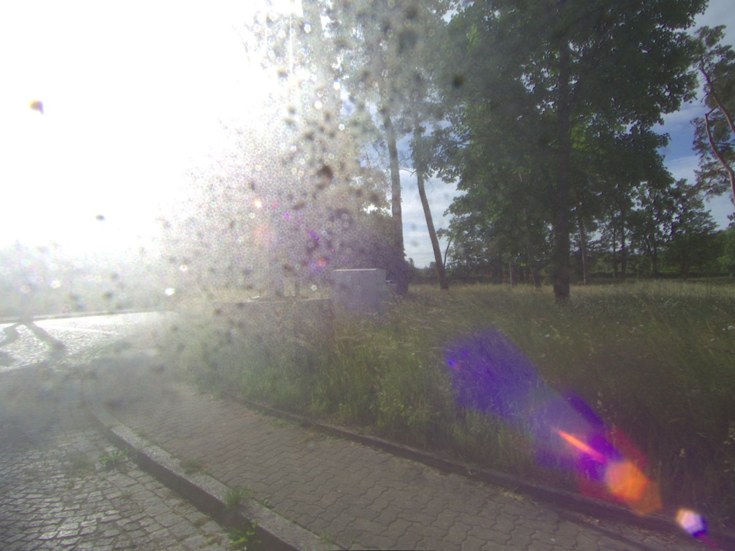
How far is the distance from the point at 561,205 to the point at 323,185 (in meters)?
9.82

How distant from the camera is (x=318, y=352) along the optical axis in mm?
5281

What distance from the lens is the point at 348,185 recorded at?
38.8ft

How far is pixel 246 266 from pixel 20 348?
139 feet

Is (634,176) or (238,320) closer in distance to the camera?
(238,320)

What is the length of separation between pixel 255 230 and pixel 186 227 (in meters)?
10.1

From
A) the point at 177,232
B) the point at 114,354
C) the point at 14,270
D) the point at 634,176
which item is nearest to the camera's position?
the point at 114,354

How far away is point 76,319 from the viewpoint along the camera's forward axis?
1940cm

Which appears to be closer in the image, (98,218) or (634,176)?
(634,176)

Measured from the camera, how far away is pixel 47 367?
875 centimetres

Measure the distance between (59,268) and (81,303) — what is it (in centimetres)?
3323

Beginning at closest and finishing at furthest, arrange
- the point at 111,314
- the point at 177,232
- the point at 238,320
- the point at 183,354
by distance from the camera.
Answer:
the point at 238,320 → the point at 183,354 → the point at 111,314 → the point at 177,232

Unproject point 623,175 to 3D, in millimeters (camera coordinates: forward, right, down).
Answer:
(15461, 8843, -3324)

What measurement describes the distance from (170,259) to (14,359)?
120 ft

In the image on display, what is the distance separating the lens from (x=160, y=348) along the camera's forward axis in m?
10.2

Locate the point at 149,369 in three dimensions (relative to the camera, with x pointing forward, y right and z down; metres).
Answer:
(7.89, -3.79, 1.57)

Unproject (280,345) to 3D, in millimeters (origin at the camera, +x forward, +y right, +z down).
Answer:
(6558, -1255, 972)

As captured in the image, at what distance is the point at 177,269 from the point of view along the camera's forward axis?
4484cm

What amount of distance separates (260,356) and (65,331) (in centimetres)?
1180

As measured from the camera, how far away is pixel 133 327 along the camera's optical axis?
1620cm

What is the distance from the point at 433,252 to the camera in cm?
3229

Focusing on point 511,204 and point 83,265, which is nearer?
point 511,204

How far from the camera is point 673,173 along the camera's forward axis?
51.2 feet
